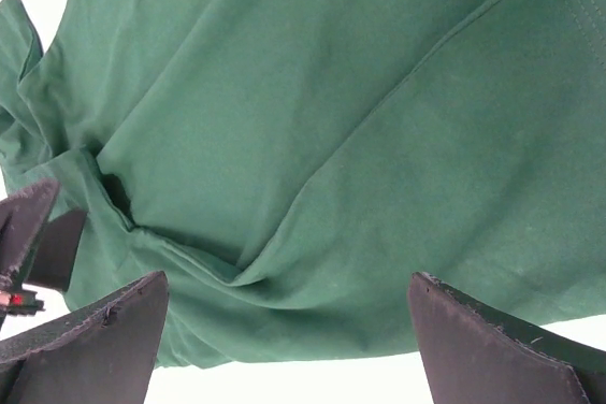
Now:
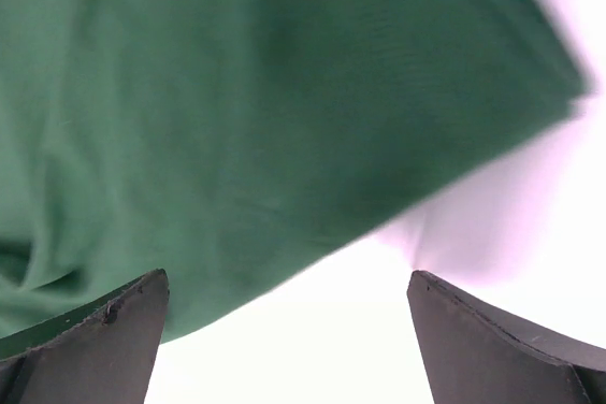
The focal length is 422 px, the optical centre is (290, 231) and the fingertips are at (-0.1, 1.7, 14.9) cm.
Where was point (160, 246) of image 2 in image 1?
[371, 277]
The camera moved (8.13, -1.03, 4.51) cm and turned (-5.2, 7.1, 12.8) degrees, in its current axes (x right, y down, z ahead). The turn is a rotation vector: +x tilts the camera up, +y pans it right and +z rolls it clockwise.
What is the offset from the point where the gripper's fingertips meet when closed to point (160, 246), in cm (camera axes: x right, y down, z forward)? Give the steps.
Same point in image 1: (371, 277)
Lens distortion: small
Corrected for the turn = (371, 277) rotated by (5.2, -7.1, -12.8) degrees = (322, 225)
Disparity in x = 322 - 160 = 162 px
Pixels from centre = 322 - 290 = 32 px
Depth = (focal length * move right - pixels from centre * move ahead) / disparity = (422 * 8.13 - 32 * 4.51) / 162 = (3430.86 - 144.32) / 162 = 3286.54 / 162 = 20.3 cm
Right of the camera = (x - centre x) * depth / focal length = (160 - 290) * 20.3 / 422 = -6.3 cm
Down from the camera = (y - centre y) * depth / focal length = (246 - 231) * 20.3 / 422 = 0.7 cm
Offset = (right, down, depth) - fingertips = (-6.3, 0.7, 20.3) - (-0.1, 1.7, 14.9) = (-6.2, -1.0, 5.4) cm
Between the fingers? no
